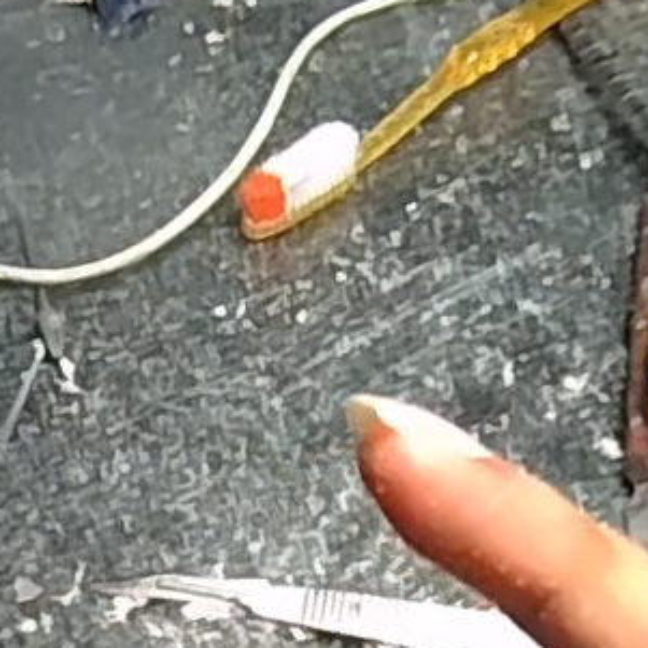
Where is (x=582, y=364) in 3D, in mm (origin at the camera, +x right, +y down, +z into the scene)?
(63, 10, 331)

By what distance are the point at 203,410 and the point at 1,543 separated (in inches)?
2.32

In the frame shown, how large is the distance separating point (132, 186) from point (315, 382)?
0.08 m

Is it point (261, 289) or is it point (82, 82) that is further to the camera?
point (82, 82)

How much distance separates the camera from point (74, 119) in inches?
14.97

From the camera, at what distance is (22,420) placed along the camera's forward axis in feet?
1.03

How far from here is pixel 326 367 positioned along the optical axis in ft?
1.07

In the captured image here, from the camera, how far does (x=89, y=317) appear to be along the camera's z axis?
33.3 cm

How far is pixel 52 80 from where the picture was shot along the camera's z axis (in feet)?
1.28

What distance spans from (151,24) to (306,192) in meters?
0.10

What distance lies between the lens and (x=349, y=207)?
0.36 m

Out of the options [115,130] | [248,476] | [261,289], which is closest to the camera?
[248,476]

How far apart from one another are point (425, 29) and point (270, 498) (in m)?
0.17

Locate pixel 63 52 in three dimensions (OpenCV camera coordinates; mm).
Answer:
(-80, -83, 396)

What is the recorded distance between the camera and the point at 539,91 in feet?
1.28

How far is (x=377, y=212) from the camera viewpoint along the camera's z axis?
0.36m

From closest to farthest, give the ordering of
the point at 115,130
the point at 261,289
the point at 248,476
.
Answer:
the point at 248,476
the point at 261,289
the point at 115,130

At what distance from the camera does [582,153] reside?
0.38m

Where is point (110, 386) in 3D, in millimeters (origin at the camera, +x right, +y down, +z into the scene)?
(-53, 16, 321)

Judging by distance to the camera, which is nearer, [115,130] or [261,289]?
[261,289]

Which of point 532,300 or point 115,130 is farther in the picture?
point 115,130

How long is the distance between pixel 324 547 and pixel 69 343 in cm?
8.5
